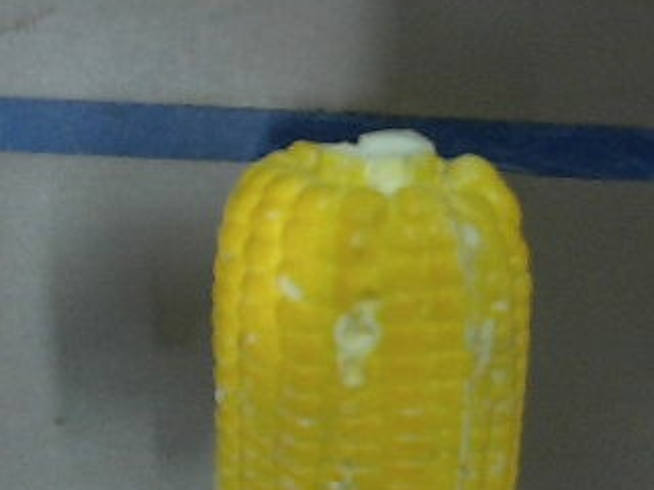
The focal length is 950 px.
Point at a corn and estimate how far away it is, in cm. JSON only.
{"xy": [372, 280], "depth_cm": 13.2}
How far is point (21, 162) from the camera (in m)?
0.172
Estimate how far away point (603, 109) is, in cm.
17.2
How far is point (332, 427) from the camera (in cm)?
13.7
